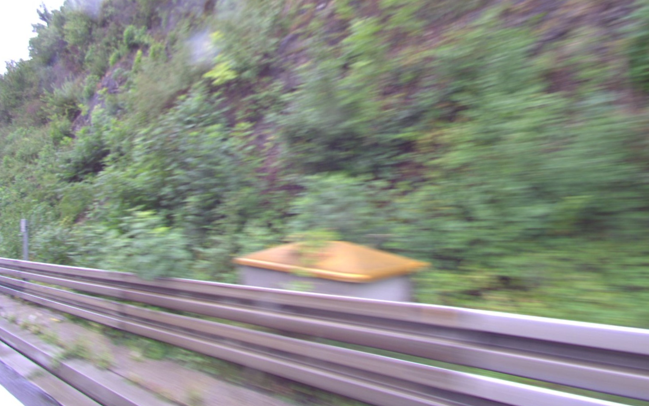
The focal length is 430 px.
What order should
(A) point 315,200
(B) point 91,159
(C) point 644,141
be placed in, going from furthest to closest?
(B) point 91,159, (A) point 315,200, (C) point 644,141

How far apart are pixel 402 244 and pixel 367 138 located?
2.29 m

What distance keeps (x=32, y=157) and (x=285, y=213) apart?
2654 cm

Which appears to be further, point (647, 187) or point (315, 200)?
point (315, 200)

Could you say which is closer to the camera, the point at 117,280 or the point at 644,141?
the point at 644,141

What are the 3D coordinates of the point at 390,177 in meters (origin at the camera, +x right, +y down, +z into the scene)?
(1.04, -0.39, 6.82)

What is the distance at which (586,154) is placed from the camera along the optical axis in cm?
444

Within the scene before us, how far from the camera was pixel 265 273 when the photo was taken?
638 centimetres

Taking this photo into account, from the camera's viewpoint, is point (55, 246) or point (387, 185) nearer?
point (387, 185)

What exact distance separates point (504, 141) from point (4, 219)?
70.9 feet

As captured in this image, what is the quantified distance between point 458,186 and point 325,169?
2246mm

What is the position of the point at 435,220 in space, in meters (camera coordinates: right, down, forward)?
(1.34, 0.22, 5.25)

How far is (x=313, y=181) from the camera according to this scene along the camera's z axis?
21.4 feet

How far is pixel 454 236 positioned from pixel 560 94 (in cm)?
177

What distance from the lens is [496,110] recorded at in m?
6.18

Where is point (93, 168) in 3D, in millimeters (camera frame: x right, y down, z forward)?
(-7696, -1126, 13926)

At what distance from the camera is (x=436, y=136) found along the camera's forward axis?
648 centimetres

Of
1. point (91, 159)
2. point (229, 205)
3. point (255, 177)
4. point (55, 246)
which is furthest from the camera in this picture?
point (91, 159)

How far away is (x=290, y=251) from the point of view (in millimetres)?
4207

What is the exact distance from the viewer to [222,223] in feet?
21.4

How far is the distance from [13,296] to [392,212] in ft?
23.0

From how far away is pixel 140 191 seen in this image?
329 inches

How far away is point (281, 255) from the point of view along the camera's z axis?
4.17 meters
